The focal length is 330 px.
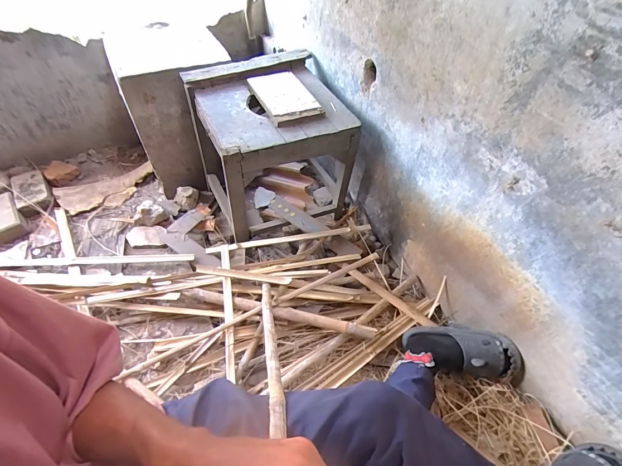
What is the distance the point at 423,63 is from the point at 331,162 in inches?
24.31

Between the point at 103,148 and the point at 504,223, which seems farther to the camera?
the point at 103,148

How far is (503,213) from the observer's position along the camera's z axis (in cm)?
74.2

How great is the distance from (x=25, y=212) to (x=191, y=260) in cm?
66.2

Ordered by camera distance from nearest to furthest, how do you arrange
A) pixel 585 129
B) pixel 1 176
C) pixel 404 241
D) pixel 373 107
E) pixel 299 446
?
pixel 299 446
pixel 585 129
pixel 373 107
pixel 404 241
pixel 1 176

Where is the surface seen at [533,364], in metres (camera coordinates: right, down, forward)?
(0.546, 0.322, 0.814)

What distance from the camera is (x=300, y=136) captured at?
941mm

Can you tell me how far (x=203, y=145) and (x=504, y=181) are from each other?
99.0 centimetres

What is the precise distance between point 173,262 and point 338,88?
2.656ft

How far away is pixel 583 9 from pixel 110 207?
1429 mm

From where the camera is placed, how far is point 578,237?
2.035ft

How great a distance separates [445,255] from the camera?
0.956 metres

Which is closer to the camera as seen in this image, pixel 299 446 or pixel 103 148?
pixel 299 446

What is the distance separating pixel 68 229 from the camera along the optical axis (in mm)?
1172

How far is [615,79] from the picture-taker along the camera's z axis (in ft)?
1.620

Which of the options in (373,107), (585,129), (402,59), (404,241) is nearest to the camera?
(585,129)

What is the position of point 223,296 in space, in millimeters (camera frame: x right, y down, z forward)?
(-261, 191, 992)

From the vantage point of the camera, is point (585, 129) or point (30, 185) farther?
point (30, 185)

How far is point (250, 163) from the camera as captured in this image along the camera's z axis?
3.028ft

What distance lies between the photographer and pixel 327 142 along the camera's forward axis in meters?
0.970

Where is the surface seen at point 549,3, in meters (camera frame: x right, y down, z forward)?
(0.384, -0.370, 0.534)

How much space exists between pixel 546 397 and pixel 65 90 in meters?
1.830

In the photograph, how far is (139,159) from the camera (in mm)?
1412
